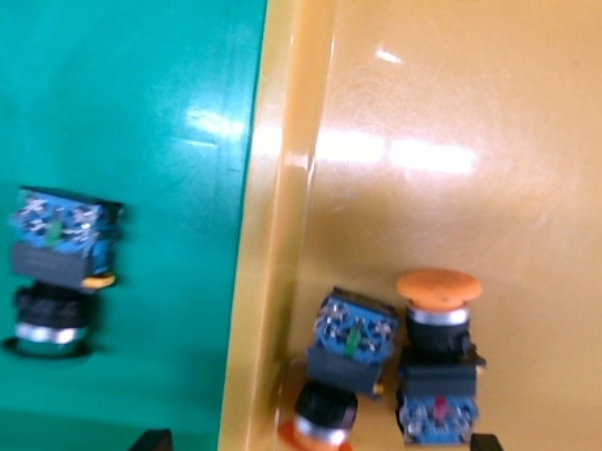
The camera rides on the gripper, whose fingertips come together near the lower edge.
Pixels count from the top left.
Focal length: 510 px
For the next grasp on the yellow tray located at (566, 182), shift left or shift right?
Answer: right
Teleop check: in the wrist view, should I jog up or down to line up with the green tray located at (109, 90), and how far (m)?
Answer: 0.131 up
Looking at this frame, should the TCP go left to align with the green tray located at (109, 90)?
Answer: yes
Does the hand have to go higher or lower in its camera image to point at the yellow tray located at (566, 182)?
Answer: up
